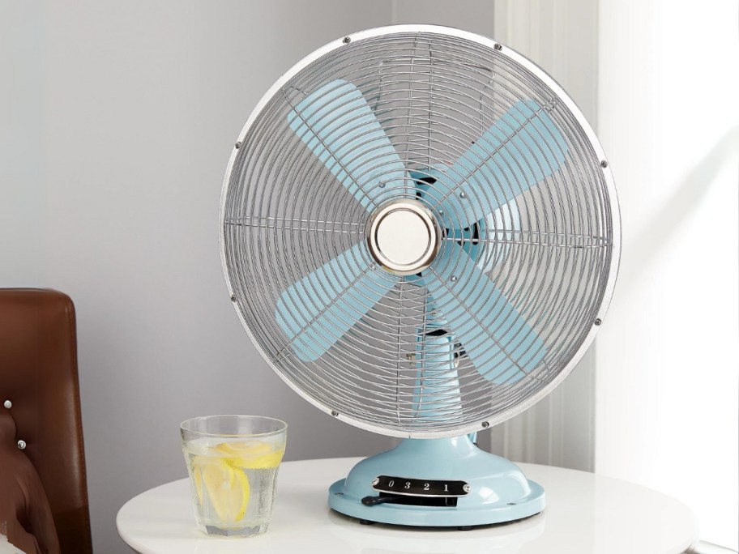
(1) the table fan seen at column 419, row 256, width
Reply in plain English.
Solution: 12.8 inches wide.
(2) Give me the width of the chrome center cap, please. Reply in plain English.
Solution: About 2.4 inches.
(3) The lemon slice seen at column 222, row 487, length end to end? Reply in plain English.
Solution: That's around 2.3 inches.
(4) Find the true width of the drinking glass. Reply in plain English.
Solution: Something like 3.8 inches.
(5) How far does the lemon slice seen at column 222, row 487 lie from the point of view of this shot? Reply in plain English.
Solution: I'd estimate 42.9 inches.
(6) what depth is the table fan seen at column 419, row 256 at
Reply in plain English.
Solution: Depth: 43.2 inches.
